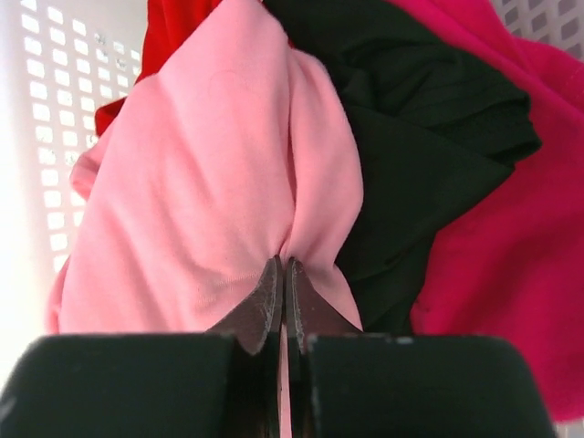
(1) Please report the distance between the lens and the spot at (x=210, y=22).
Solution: About 143 mm
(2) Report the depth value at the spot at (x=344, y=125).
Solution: About 139 mm
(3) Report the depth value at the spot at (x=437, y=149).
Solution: About 136 mm
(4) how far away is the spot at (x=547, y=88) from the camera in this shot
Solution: About 132 mm
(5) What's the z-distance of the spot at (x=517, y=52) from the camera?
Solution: About 136 mm
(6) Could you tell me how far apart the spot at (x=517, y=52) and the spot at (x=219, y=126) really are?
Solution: About 119 mm
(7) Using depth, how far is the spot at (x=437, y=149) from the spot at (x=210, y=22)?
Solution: About 103 mm
